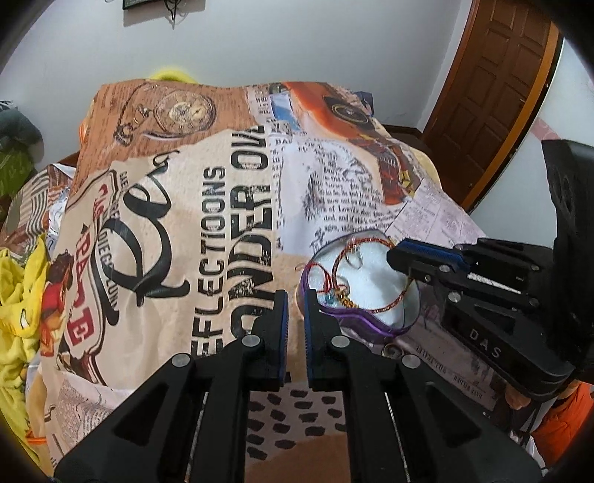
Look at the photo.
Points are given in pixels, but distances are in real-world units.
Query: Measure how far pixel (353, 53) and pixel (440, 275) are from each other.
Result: about 156.6 centimeters
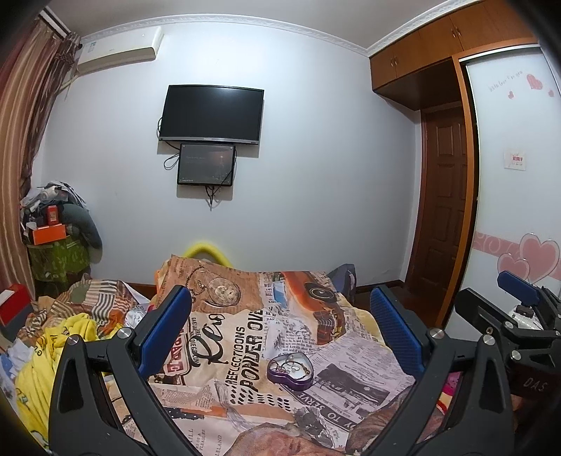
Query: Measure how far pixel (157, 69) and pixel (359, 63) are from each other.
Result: about 187.5 centimeters
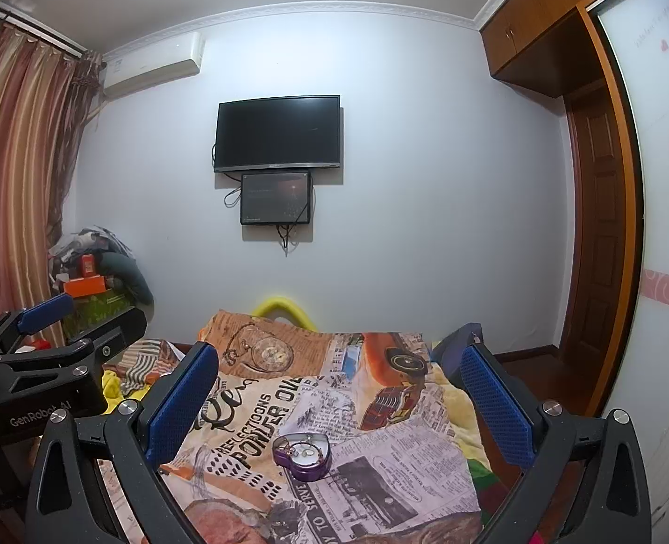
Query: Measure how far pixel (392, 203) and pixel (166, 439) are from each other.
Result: about 165.1 centimeters
